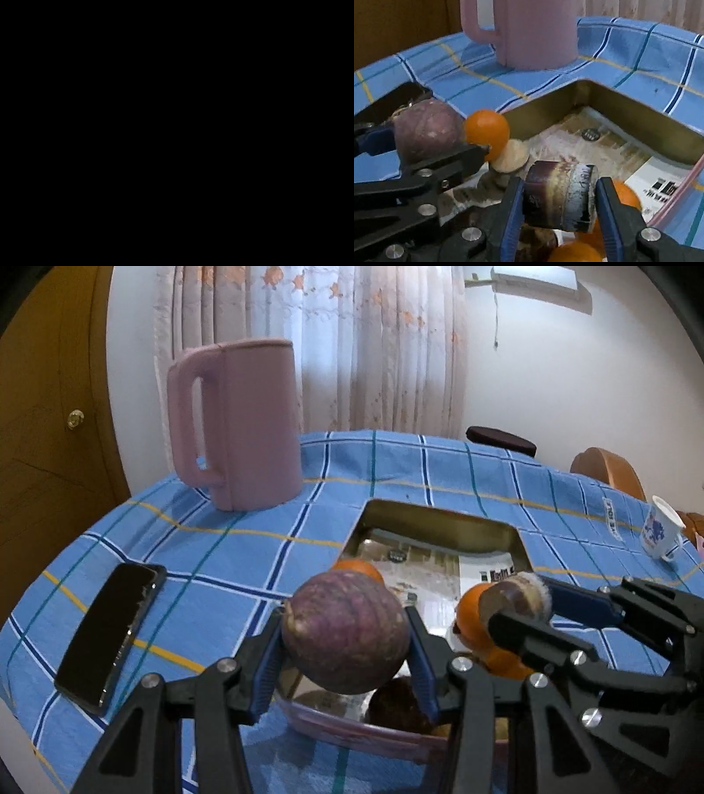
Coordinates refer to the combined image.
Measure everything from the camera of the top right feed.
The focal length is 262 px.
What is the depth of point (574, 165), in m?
0.12
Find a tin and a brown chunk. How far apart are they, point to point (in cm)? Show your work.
Tin: pixel (645, 118), depth ≈ 23.1 cm
Brown chunk: pixel (560, 201), depth ≈ 10.7 cm
Offset in the image plane ≈ 8.6 cm
Depth offset = 23.1 - 10.7 = 12.4 cm
Distance = sqrt(offset in the image plane^2 + depth offset^2) = sqrt(8.6^2 + 12.4^2) = 15.1 cm
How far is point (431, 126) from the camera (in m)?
0.13
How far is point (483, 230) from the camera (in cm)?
7.7
